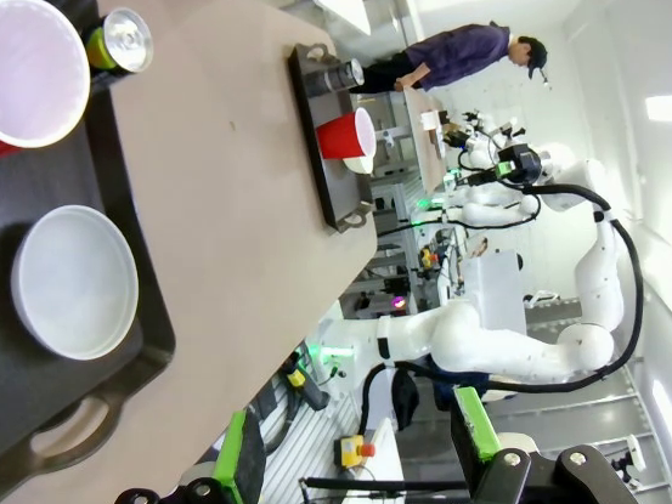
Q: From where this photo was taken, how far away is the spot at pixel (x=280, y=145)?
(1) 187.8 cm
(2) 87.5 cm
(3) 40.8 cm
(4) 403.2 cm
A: 2
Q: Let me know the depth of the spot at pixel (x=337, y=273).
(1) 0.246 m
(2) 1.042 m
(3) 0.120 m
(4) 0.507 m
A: 2
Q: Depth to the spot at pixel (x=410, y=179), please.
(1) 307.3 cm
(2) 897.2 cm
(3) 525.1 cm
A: 1
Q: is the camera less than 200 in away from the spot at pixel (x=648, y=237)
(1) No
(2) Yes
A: 2
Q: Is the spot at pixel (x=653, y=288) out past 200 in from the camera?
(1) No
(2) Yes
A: 1
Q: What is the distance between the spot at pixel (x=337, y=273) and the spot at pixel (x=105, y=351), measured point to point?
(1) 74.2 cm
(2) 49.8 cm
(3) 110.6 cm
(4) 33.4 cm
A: 1
